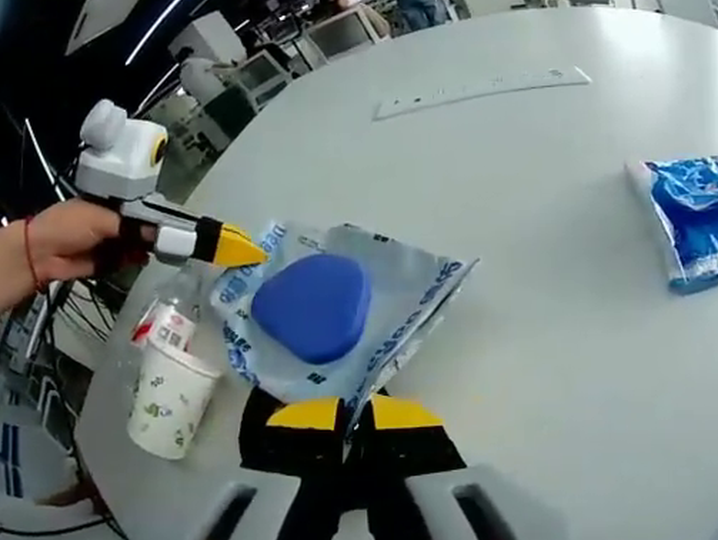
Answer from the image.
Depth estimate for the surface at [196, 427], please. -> 181 millimetres
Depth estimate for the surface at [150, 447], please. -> 149 millimetres
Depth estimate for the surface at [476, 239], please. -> 192 millimetres
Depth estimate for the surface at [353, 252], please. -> 207 millimetres
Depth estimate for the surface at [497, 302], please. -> 160 millimetres
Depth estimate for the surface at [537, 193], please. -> 188 millimetres
